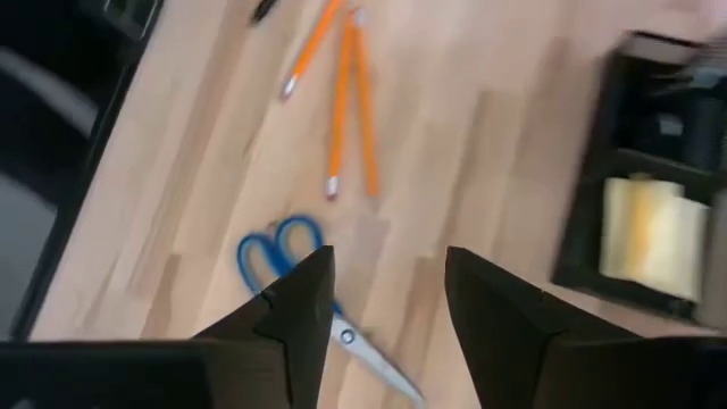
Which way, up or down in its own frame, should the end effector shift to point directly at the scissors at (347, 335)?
Down.
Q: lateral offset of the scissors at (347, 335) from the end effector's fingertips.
Left 2.2 cm.
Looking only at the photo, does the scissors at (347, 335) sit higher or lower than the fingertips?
Lower.
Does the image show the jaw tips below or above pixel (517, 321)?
Above.
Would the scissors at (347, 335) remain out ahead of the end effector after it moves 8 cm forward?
Yes.
